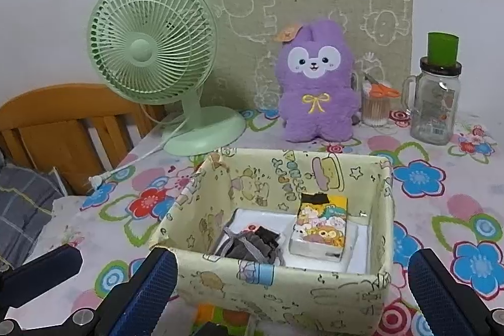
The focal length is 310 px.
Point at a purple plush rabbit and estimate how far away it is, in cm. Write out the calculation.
Pixel: (320, 102)
Edge pixels: (280, 85), (350, 78)
Span in the image = √((350 − 280)² + (85 − 78)²) = 70 px
Real span ≈ 12.1 cm
Distance = focal length × real span ÷ span in the image = 310 × 12.1 ÷ 70 = 53.6 cm
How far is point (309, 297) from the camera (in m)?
0.216
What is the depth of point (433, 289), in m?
0.090
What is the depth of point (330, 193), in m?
0.341
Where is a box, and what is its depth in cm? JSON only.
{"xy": [259, 179], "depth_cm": 35.2}
